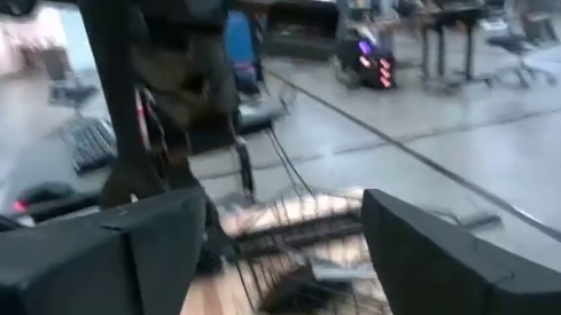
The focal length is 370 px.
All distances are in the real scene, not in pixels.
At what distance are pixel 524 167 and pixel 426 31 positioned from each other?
273.0 cm

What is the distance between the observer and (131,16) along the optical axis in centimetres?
16.3

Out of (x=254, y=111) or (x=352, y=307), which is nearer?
(x=352, y=307)

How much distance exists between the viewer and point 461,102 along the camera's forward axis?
14.485 ft

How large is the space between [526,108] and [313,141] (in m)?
2.225

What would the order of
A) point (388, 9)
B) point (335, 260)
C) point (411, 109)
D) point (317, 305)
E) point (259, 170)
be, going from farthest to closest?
point (388, 9) → point (411, 109) → point (259, 170) → point (335, 260) → point (317, 305)

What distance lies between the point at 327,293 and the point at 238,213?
326 millimetres

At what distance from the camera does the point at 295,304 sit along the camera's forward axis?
0.579 meters

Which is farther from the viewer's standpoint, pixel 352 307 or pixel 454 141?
pixel 454 141

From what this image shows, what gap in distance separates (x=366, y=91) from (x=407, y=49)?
85.3 cm

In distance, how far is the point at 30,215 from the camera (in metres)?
0.811

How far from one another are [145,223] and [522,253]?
2.354 m

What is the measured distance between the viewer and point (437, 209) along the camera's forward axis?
8.013 ft

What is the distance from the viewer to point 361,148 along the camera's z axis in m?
3.446

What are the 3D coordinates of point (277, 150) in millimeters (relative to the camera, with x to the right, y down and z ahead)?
(-42, -67, 3544)

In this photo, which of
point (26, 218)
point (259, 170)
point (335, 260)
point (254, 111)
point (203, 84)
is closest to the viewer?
point (203, 84)

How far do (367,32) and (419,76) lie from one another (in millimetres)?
958

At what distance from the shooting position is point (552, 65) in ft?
16.759

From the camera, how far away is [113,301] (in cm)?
5.2

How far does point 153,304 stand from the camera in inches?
2.63

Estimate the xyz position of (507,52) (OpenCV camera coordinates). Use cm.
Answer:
(296.7, -139.2, 507.3)

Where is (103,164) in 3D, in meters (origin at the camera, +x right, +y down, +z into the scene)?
(-0.502, 0.020, 1.018)

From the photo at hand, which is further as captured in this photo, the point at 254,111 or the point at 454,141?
the point at 454,141
